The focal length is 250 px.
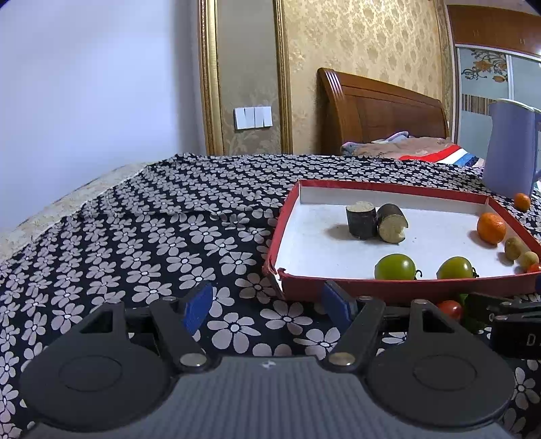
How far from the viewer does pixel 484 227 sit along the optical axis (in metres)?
0.23

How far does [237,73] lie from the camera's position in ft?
2.95

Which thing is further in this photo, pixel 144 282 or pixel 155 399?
pixel 144 282

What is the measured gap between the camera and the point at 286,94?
1038 mm

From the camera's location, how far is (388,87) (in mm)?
1412

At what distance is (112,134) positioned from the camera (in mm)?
774

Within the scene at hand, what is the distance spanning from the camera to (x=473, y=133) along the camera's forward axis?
2424mm

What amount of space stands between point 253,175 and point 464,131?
3.60m

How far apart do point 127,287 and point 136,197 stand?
28.8 centimetres

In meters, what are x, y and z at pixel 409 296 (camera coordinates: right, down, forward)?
(0.109, 0.055, 0.167)

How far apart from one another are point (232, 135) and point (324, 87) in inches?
23.62

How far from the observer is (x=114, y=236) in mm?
305

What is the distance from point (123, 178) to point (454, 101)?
3418 mm

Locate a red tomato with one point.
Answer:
(449,308)

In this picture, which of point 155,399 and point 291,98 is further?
point 291,98

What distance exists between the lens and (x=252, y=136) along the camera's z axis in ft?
3.41

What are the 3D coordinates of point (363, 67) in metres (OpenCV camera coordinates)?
(0.612, -1.012, 1.307)

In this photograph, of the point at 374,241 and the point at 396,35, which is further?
the point at 396,35
